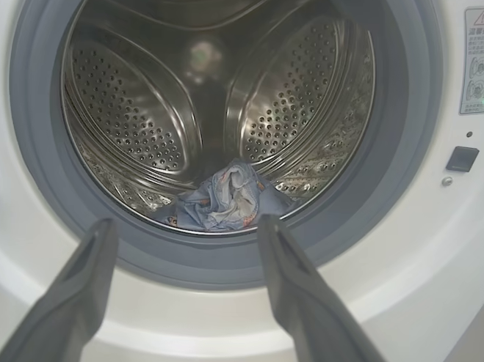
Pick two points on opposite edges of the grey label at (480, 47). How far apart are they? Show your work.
True size ≈ 7.7 cm
Edges: (477, 113), (482, 8)
Size in the image = √((482 − 477)² + (113 − 8)²) = 105 px
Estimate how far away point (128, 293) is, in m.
0.337
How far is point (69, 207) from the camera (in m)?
0.288
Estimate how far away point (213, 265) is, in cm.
33.9
